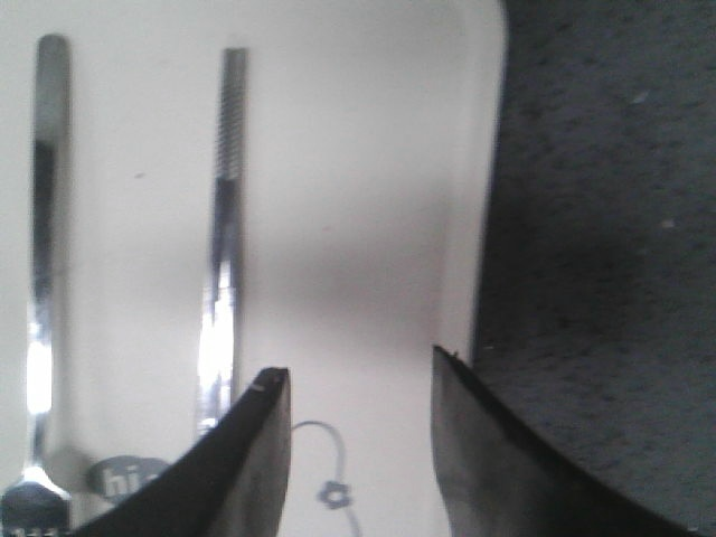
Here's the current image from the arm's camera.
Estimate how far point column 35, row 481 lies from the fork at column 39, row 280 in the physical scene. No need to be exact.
Approx. 6 centimeters
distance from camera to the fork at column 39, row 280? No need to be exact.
Approx. 18 centimeters
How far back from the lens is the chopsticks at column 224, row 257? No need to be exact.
Approx. 18 centimeters
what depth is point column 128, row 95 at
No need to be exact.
Approx. 18 centimeters
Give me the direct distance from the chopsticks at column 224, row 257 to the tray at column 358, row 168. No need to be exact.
Approx. 5 centimeters
